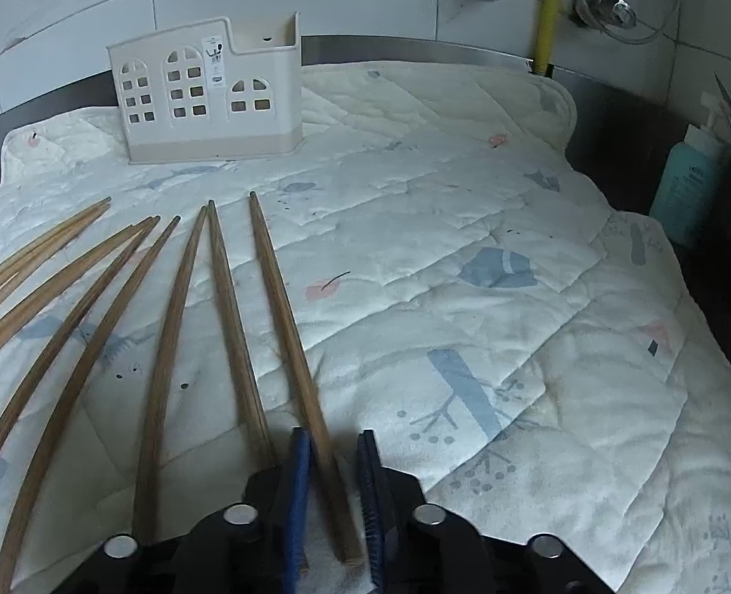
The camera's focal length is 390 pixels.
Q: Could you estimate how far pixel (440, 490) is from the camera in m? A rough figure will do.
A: About 0.11m.
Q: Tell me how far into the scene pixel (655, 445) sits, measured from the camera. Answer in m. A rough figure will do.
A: It's roughly 0.12m from the lens.
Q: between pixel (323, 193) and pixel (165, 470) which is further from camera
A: Pixel (323, 193), I'd say.
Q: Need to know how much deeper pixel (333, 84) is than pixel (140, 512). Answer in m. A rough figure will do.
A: 0.28m.
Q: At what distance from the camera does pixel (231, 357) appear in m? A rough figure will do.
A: 0.15m from the camera.
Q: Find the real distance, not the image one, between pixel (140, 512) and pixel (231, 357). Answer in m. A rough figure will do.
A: About 0.07m.
